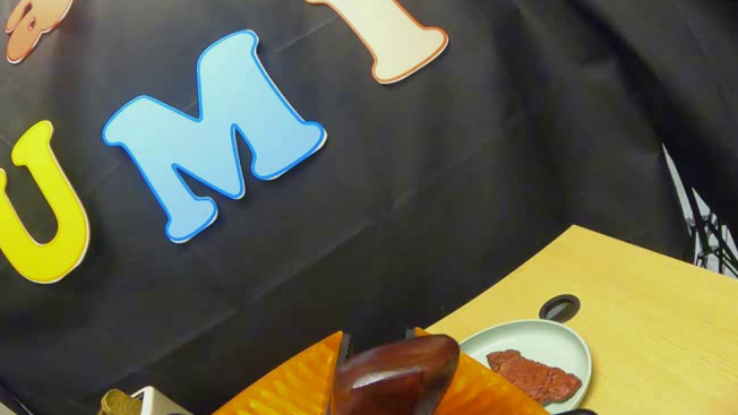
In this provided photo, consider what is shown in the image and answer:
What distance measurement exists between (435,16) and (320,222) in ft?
1.552

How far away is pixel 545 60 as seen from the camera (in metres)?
0.566

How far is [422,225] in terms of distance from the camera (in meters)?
0.608

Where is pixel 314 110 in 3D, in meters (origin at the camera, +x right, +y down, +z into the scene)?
(-0.092, -0.182, 0.581)

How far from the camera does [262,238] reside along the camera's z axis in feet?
1.927

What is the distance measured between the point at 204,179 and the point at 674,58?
2.747 ft

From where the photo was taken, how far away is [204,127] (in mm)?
562

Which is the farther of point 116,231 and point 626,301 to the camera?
point 116,231

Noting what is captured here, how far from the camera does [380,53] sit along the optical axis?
22.79 inches

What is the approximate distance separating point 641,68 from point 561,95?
17.2cm

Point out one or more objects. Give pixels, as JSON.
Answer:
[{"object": "wooden tabletop", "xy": [735, 378]}]

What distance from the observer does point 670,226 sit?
1.927ft

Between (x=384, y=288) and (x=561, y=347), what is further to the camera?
(x=384, y=288)

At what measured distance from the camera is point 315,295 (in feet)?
1.982

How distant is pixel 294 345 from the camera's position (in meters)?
0.608

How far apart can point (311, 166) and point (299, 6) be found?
0.343 metres

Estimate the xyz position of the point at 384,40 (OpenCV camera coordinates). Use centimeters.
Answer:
(2.6, -33.2, 57.7)

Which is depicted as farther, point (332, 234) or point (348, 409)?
point (332, 234)
